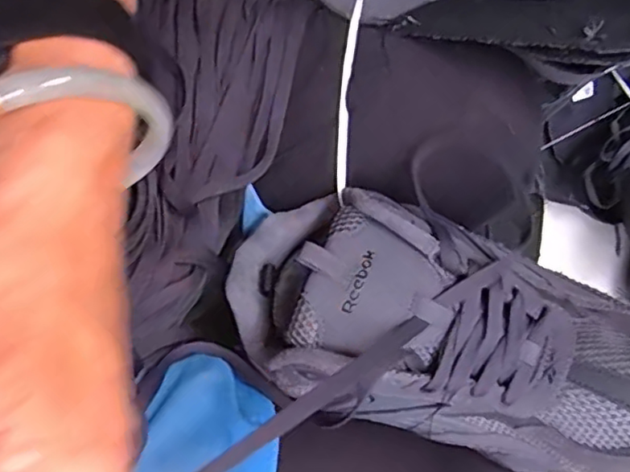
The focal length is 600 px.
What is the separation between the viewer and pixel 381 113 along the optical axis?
0.334m

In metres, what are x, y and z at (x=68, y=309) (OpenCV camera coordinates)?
(-0.060, 0.018, 0.150)

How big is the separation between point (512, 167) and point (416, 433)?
0.154 metres

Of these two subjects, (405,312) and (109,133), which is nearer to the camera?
(109,133)

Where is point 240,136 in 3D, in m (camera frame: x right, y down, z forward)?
(-0.042, -0.057, 0.349)

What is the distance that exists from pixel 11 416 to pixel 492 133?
10.31 inches

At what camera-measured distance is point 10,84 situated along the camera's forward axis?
16.3 cm

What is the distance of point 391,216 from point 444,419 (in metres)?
0.109

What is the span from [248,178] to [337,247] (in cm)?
8.0

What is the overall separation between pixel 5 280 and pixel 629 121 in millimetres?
648

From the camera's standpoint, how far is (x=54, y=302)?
0.148 meters

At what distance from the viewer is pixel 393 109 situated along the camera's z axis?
33.1 cm

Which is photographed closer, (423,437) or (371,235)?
(371,235)

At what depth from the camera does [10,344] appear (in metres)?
0.143

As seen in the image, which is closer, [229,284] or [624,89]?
[229,284]

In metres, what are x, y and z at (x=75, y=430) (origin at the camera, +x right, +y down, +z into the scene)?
(-0.059, 0.048, 0.150)

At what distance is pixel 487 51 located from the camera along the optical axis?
0.350 metres

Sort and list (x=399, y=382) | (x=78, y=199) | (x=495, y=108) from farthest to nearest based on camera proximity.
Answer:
(x=495, y=108) > (x=399, y=382) > (x=78, y=199)

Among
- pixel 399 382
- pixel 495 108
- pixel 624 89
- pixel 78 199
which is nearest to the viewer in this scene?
pixel 78 199

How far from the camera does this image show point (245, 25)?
13.77 inches

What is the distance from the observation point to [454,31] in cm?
32.5

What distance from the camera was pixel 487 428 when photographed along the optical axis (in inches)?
12.12

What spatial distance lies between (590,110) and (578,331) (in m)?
0.509
